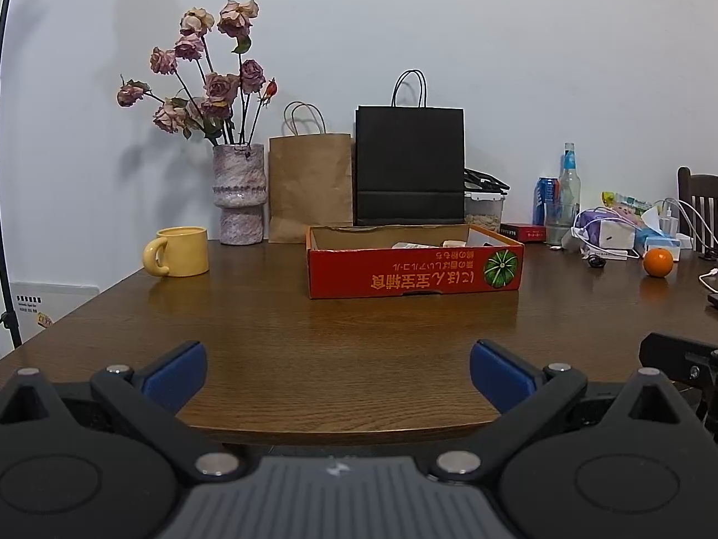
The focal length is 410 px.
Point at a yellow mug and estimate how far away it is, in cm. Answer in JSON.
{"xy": [177, 253], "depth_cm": 68.3}
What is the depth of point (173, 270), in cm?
68.8
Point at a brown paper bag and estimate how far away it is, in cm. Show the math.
Location: (309, 167)
Edge pixels: (269, 172), (351, 171)
Span in pixels = sqrt((351 - 269)^2 + (172 - 171)^2) = 82 px
Actual span ≈ 20.8 cm
Depth = focal length * actual span / span in pixels = 410 * 20.8 / 82 = 104.0 cm
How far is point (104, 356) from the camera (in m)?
0.382
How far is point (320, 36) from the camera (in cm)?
98.2
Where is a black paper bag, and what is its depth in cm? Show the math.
Location: (407, 150)
Edge pixels: (355, 147), (463, 147)
Span in pixels = 463 - 355 = 108 px
Actual span ≈ 25.5 cm
Depth = focal length * actual span / span in pixels = 410 * 25.5 / 108 = 96.8 cm
